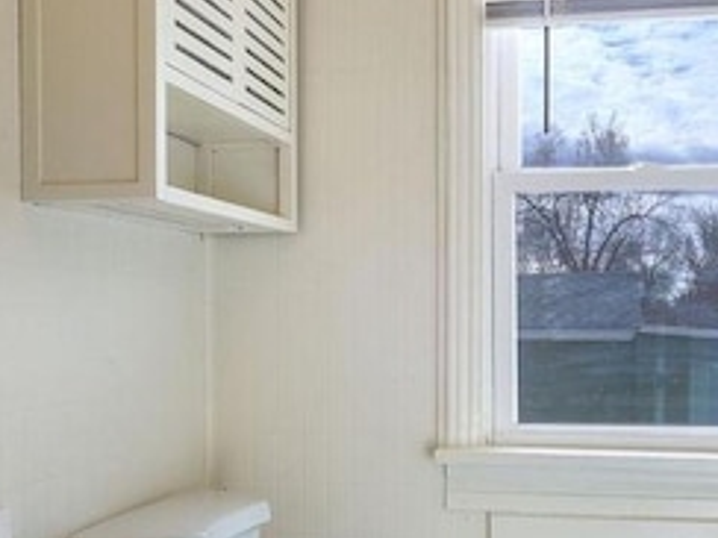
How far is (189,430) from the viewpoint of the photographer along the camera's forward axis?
2054 mm

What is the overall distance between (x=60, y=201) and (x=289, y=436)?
2.74 ft

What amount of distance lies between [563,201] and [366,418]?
614 mm

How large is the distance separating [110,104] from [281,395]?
34.0 inches

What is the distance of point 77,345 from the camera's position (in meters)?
1.63

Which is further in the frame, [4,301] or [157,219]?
[157,219]

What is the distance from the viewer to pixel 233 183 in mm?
2132

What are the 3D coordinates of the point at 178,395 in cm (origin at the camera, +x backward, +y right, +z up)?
(-201, -37, -26)

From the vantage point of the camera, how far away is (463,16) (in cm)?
212

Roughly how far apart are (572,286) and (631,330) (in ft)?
0.50

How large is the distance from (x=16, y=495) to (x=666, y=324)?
131 cm

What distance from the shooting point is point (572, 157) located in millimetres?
2134

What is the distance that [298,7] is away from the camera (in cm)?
218

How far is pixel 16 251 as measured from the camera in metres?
1.47

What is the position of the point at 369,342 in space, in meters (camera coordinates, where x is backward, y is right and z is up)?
(-2.10, 0.02, -0.16)

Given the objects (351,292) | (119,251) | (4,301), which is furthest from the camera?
(351,292)

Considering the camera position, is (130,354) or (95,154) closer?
(95,154)

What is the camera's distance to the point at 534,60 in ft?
7.11

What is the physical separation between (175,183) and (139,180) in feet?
1.52

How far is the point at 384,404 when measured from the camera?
2.08 metres

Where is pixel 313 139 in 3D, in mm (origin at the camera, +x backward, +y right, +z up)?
(-2152, -98, 266)

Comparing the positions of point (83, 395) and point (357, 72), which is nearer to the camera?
point (83, 395)

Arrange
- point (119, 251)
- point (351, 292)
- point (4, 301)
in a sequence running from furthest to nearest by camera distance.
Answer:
point (351, 292) → point (119, 251) → point (4, 301)
